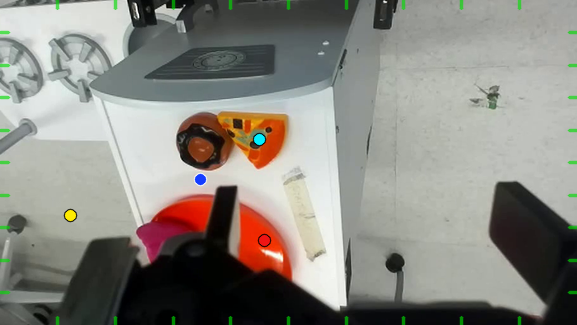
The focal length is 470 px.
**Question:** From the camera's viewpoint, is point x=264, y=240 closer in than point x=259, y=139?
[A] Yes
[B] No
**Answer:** B

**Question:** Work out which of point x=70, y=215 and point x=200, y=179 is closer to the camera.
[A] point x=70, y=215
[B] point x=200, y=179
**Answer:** B

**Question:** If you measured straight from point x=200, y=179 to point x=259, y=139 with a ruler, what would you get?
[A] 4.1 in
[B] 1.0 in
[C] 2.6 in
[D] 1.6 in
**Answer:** A

